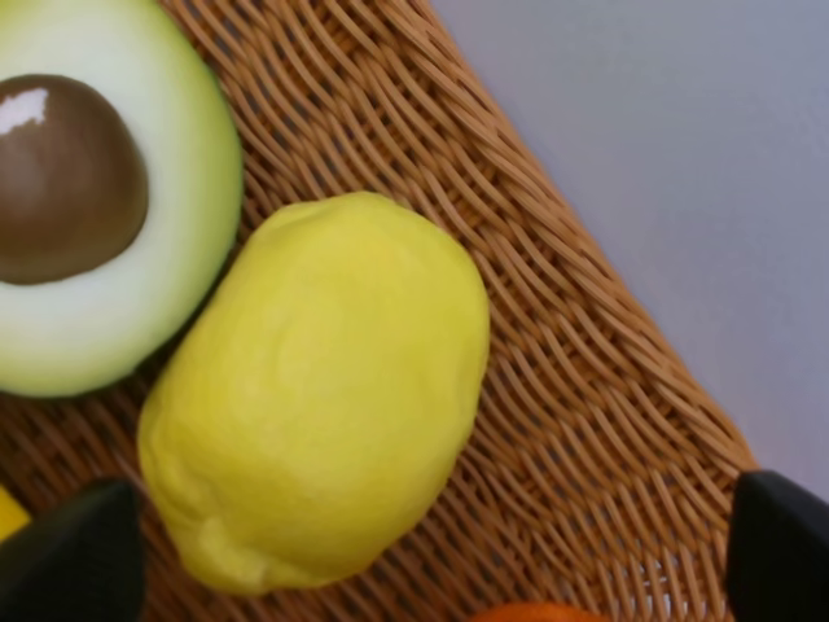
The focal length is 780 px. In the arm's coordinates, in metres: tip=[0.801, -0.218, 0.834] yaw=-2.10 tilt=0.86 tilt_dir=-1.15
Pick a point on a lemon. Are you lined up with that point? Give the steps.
Lemon: at (317, 390)
Spot straight below the gripper: (378, 518)
Error right in the picture ≈ -0.013 m
Error up in the picture ≈ 0.022 m
Picture right, in the arm's axes = (cos(yaw), sin(yaw)) = (cos(-2.10), sin(-2.10)) = (-0.505, -0.863)
Picture up, in the arm's axes = (-sin(yaw), cos(yaw)) = (0.863, -0.505)
Move = error right * picture right + error up * picture up = -0.013 * (-0.505, -0.863) + 0.022 * (0.863, -0.505) = (0.026, 0.000) m
Target = tip + move = (0.801, -0.218) + (0.026, 0.000) = (0.827, -0.218) m
Length of the move = sqrt(0.026^2 + 0.000^2) = 0.026 m
Lined up (within 0.02 m)? 0.026 >= 0.02, so no
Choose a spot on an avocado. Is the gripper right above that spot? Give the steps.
Avocado: at (91, 195)
Spot straight below the gripper: (378, 518)
Error right in the picture ≈ -0.049 m
Error up in the picture ≈ 0.054 m
Picture right, in the arm's axes = (cos(yaw), sin(yaw)) = (cos(-2.10), sin(-2.10)) = (-0.505, -0.863)
Picture up, in the arm's axes = (-sin(yaw), cos(yaw)) = (0.863, -0.505)
Move = error right * picture right + error up * picture up = -0.049 * (-0.505, -0.863) + 0.054 * (0.863, -0.505) = (0.071, 0.015) m
Target = tip + move = (0.801, -0.218) + (0.071, 0.015) = (0.872, -0.203) m
Length of the move = sqrt(0.071^2 + 0.015^2) = 0.073 m
Lined up (within 0.02 m)? 0.073 >= 0.02, so no
